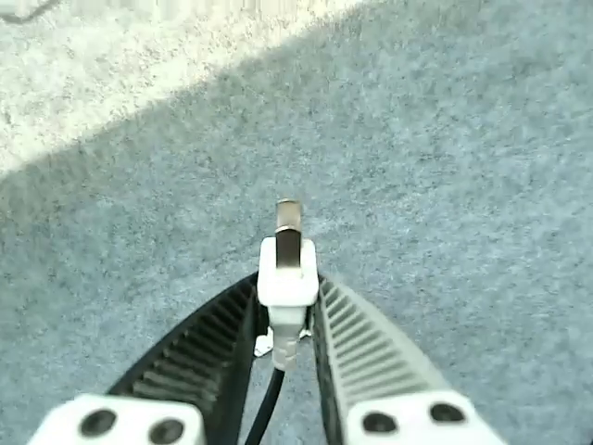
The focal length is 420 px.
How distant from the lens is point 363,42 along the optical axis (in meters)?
0.176

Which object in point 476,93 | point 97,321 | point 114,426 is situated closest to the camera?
point 114,426

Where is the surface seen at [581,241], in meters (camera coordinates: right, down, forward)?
(0.130, 0.008, 0.191)

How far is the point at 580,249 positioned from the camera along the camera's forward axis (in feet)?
0.630

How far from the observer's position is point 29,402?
272 millimetres

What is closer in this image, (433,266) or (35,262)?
(433,266)

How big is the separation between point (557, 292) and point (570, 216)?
3.8cm

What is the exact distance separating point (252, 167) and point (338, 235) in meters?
0.053

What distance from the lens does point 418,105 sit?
0.594ft

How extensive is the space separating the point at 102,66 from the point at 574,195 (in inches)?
8.71

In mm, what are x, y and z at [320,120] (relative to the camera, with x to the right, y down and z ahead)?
(11, -46, 189)

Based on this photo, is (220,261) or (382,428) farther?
(220,261)

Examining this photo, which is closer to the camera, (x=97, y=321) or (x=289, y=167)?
(x=289, y=167)

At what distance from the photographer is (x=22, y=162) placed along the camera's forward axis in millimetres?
218

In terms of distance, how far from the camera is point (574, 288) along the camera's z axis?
0.198 metres

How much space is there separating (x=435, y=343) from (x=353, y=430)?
0.160m

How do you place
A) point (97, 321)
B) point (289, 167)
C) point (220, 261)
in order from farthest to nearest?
point (97, 321), point (220, 261), point (289, 167)

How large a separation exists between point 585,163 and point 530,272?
54mm

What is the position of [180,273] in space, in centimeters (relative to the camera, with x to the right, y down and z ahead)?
(-6.2, 2.8, 22.6)

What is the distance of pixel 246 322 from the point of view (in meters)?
0.109

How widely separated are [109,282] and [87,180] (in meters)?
0.058

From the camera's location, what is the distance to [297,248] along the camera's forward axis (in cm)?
12.1

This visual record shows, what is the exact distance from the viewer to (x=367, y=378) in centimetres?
8.6
